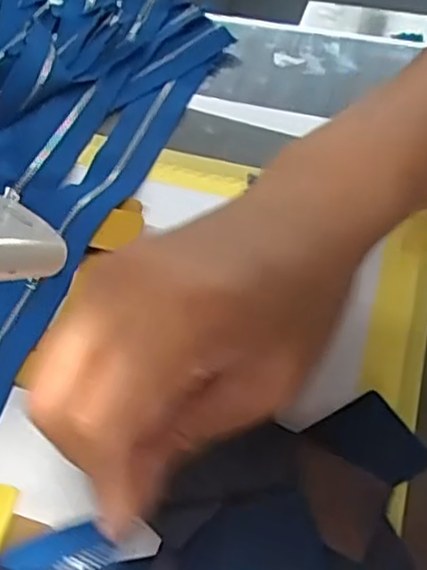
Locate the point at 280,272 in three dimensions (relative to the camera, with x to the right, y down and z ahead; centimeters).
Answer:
(2.0, -0.4, 21.6)

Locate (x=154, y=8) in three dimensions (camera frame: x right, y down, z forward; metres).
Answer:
(-0.040, -0.189, 0.457)

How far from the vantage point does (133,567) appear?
0.833 ft

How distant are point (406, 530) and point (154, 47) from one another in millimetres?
304

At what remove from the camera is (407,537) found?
266 mm

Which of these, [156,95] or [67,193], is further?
[156,95]

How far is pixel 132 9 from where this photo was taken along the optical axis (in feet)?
1.462

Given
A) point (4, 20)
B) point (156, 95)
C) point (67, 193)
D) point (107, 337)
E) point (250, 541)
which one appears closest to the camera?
point (107, 337)

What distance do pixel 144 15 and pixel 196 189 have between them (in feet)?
0.529

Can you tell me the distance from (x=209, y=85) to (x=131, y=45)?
58 millimetres

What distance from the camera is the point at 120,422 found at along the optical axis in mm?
188

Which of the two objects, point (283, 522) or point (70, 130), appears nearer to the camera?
point (283, 522)

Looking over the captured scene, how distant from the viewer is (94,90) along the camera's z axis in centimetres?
39.4

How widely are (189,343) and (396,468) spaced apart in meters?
0.129

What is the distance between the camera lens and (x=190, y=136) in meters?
0.383

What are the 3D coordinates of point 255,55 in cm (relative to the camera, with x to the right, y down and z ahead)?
(2.5, -14.3, 42.6)

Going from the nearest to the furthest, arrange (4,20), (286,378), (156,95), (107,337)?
(107,337) → (286,378) → (156,95) → (4,20)

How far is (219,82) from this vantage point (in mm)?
413

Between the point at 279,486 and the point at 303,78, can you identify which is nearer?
the point at 279,486

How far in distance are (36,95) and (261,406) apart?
0.241 metres

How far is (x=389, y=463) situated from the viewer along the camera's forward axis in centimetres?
28.1

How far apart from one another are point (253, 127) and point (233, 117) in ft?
0.042

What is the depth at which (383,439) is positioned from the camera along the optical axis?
0.944 ft
